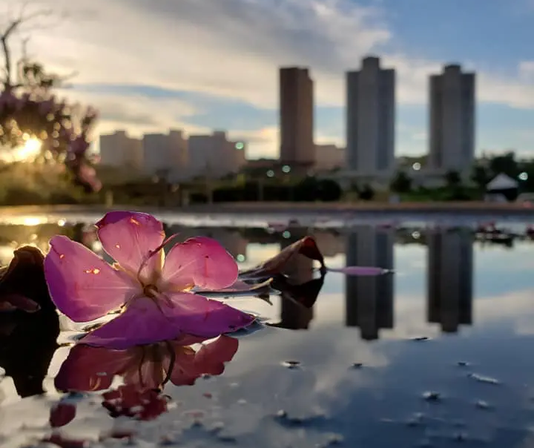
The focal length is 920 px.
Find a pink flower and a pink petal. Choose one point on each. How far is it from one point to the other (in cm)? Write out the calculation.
Pink flower: pixel (142, 284), depth: about 28.6 cm
Pink petal: pixel (134, 327), depth: about 27.6 cm
Difference across the image: about 1.2 cm
Depth difference = 28.6 - 27.6 = 1.0 cm
Straight-line distance = sqrt(difference across the image^2 + depth difference^2) = sqrt(1.2^2 + 1.0^2) = 1.6 cm
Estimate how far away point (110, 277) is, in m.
0.282
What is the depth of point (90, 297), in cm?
28.0
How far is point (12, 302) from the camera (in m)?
0.338
